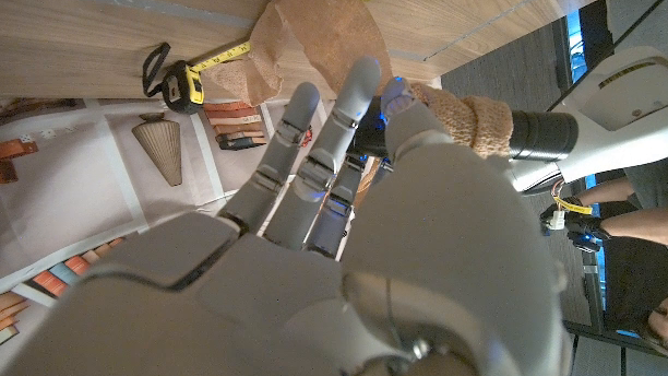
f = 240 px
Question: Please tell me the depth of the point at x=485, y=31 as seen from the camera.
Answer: about 21.9 inches

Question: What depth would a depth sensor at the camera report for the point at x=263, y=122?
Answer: about 25.0 inches

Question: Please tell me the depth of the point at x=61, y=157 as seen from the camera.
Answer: about 15.9 inches

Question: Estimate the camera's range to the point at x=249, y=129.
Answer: about 24.0 inches

